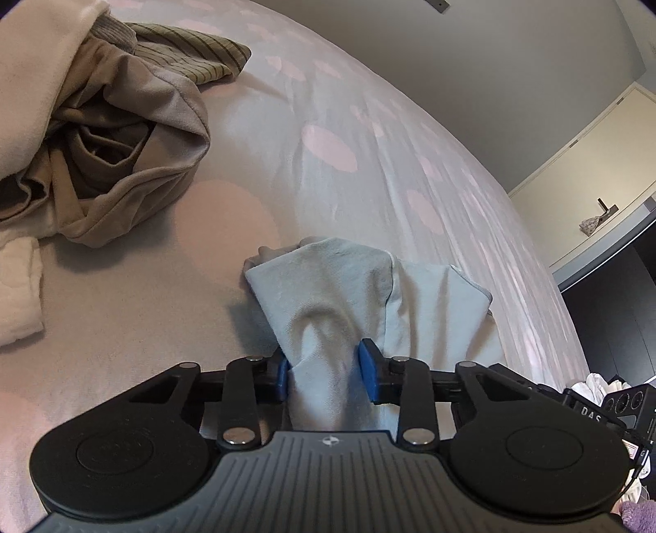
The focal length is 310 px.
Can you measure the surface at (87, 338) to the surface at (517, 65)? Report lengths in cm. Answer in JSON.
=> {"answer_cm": 239.1}
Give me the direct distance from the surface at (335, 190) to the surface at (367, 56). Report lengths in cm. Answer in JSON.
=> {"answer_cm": 175.6}
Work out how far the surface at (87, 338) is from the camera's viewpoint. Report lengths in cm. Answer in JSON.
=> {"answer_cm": 9.2}
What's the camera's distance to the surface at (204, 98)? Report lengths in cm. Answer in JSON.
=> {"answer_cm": 21.9}
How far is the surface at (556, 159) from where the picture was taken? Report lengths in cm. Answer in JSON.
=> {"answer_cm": 190.6}
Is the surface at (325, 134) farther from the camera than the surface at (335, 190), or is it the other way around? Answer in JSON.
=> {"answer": "surface at (325, 134)"}
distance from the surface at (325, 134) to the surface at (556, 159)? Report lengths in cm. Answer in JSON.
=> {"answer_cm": 262.2}
